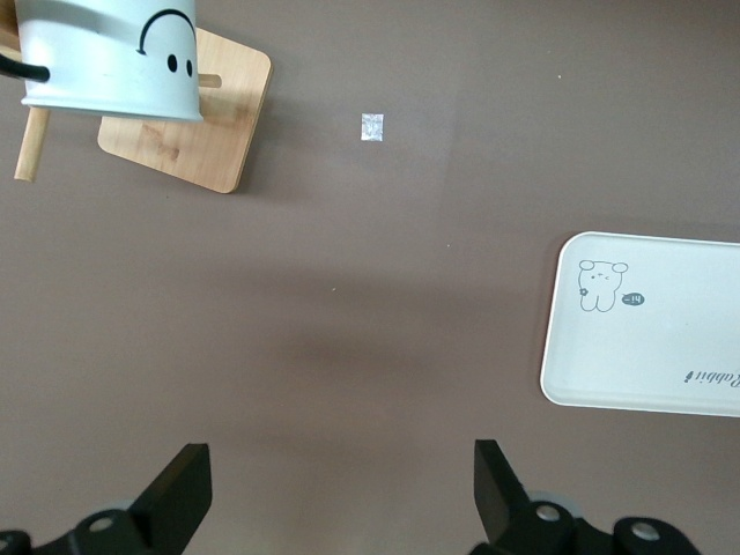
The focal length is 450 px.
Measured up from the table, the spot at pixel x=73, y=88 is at 29.1 centimeters.
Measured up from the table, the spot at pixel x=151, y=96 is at 27.6 centimeters.
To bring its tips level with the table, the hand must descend 38.3 centimeters.
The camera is 53.3 centimeters above the table.
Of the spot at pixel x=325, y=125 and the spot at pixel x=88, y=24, the spot at pixel x=325, y=125 is lower.
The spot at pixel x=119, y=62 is 28.5 centimeters above the table.
